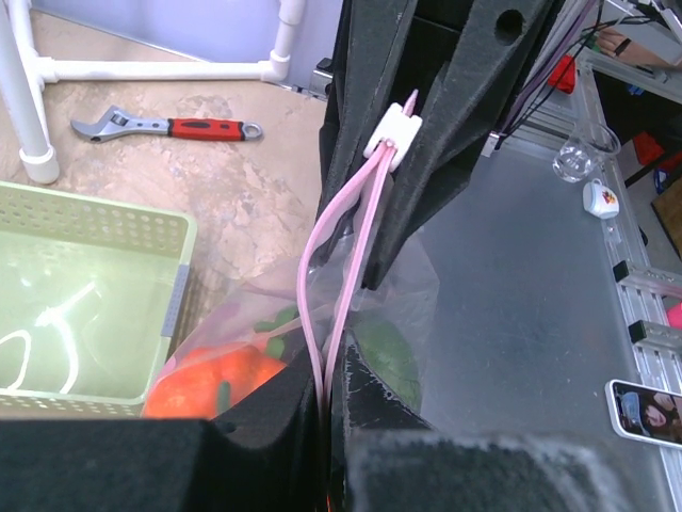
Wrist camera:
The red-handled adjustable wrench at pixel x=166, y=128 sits 66.4 cm from the camera.
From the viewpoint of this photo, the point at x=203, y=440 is 3.3 cm away.
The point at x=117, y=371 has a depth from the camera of 48.2 cm.
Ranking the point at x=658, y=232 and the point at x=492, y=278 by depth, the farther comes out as the point at x=658, y=232.
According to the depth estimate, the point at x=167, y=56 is 77.5 cm from the camera.
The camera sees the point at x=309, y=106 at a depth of 79.3 cm.
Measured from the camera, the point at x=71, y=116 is 64.6 cm away.
